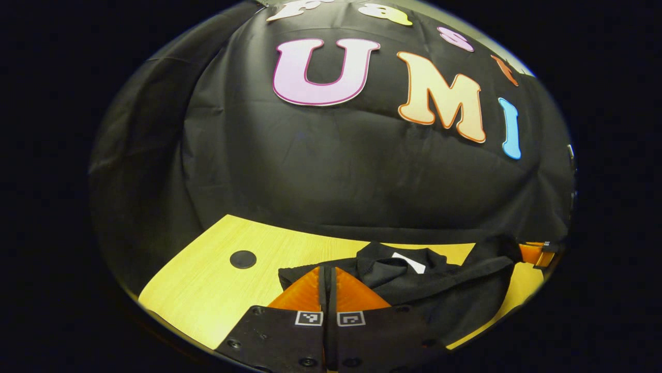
Q: How far into the scene is the spot at [441, 170], counting from the camera? Measure in centimeters. Digits only.
A: 37.9
Q: What's the z-distance of the spot at [380, 172] from the camera? Measure in centimeters. Digits only.
A: 39.0
Q: Guess how far the spot at [435, 157] is from the lens. Measure in centimeters. Digits only.
A: 36.9
